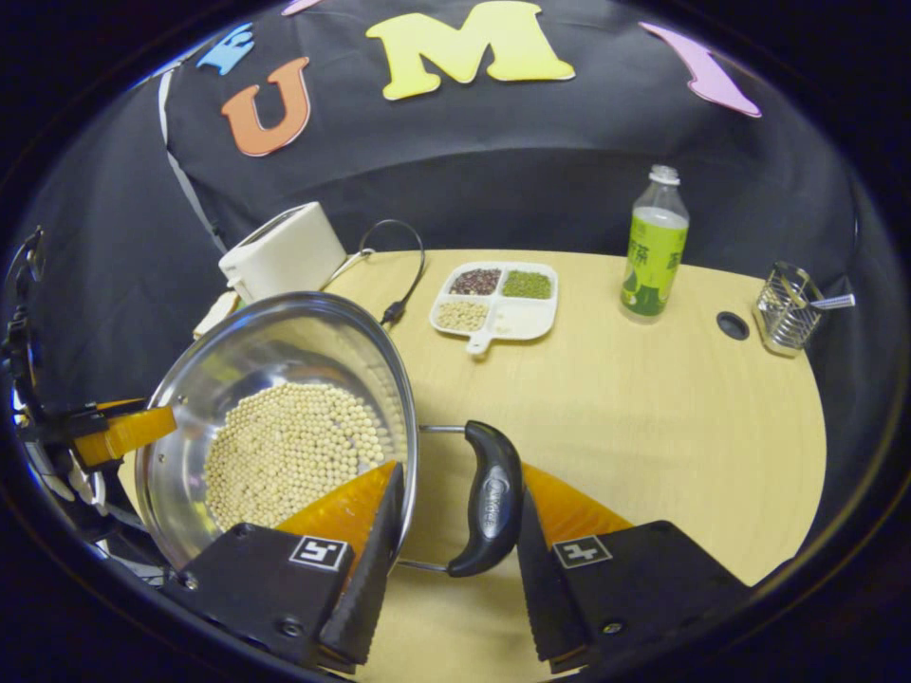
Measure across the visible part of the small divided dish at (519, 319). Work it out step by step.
Actual span ≈ 16.4 cm
Edge pixels: (432, 308), (556, 308)
Span in pixels = 556 - 432 = 124 px
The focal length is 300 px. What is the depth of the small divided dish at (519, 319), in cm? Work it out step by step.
Depth = focal length × actual span / span in pixels = 300 × 16.4 / 124 = 39.7 cm
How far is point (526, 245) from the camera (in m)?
0.594
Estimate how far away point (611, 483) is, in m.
0.216
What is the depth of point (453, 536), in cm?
21.3
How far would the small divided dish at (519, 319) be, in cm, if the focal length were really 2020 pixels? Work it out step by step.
Depth = focal length × actual span / span in pixels = 2020 × 16.4 / 124 = 267.2 cm
